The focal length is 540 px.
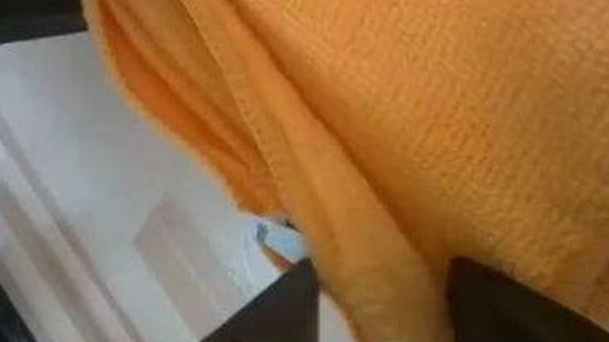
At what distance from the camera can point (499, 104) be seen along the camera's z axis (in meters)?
0.087

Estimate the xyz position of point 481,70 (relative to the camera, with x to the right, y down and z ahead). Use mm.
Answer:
(29, -16, 87)

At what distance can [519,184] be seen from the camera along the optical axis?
8.8 cm

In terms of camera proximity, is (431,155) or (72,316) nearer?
(431,155)

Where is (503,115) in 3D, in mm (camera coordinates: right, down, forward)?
(33, -9, 87)

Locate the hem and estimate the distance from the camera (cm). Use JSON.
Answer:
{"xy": [374, 306], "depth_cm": 10.1}

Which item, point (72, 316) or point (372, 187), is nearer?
point (372, 187)

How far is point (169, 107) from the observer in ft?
0.425

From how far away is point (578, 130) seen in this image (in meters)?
0.081

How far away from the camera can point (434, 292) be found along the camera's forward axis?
0.335ft

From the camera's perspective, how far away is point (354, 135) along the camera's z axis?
0.105 m

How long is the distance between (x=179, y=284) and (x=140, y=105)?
7.7 cm

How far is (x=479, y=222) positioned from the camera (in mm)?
94

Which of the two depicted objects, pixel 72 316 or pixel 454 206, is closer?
pixel 454 206

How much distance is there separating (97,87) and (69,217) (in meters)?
0.068

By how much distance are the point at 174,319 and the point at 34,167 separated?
0.091m

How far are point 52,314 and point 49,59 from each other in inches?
5.26

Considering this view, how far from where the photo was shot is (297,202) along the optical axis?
0.347 ft
